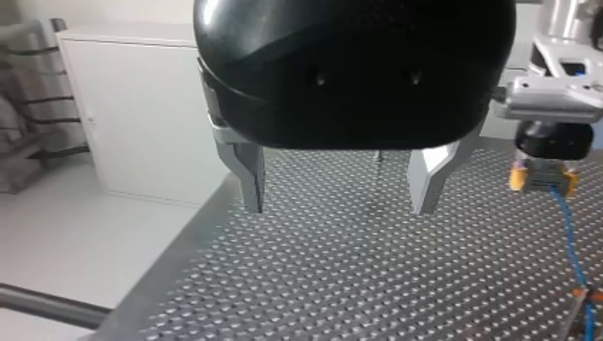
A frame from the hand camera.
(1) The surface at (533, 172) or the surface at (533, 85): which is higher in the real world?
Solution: The surface at (533, 85).
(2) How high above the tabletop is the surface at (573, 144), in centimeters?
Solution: About 19.6 centimeters.
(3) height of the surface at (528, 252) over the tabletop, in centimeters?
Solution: About 0.0 centimeters.
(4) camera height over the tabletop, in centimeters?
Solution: About 39.5 centimeters.
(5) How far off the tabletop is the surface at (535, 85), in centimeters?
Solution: About 27.2 centimeters.
